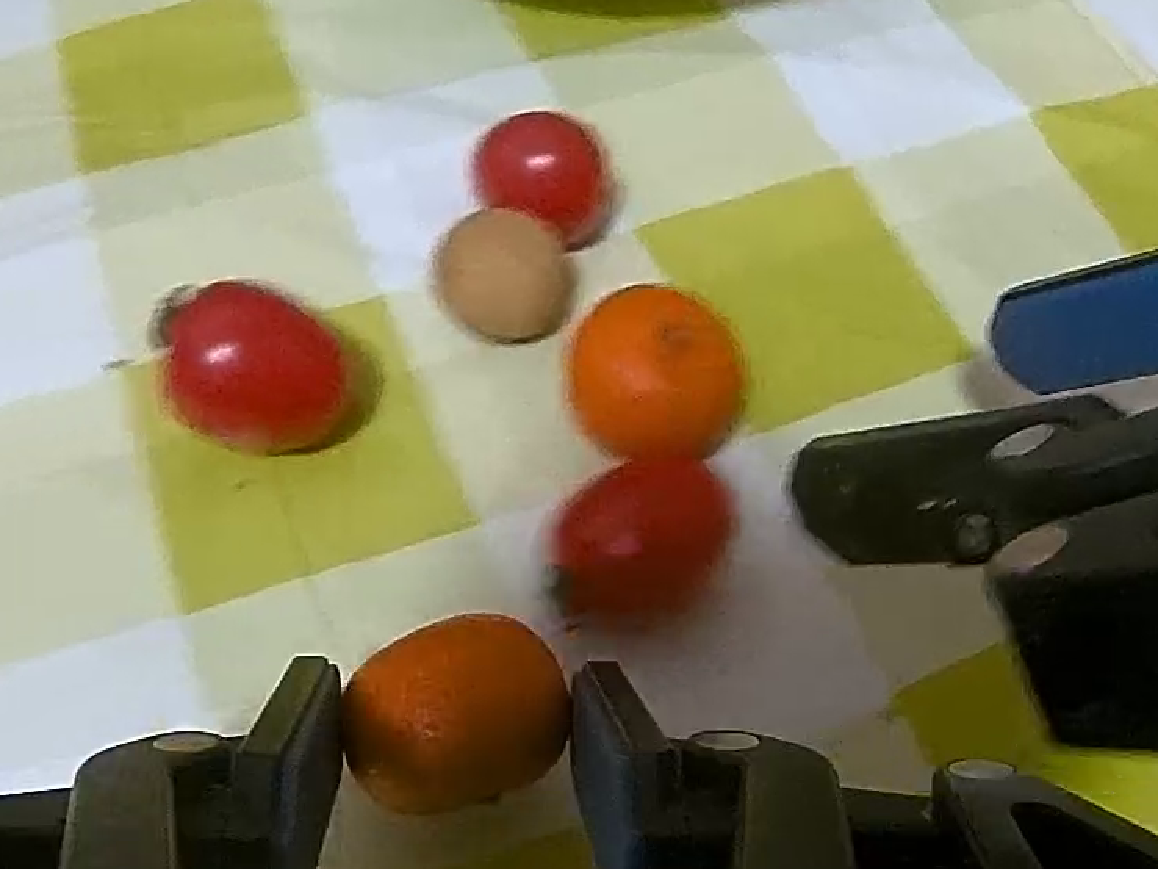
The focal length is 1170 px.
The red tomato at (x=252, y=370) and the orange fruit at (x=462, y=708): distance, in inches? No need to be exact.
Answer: 3 in.
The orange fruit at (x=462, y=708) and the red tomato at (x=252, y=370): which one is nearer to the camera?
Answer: The orange fruit.
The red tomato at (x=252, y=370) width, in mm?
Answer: 33 mm.
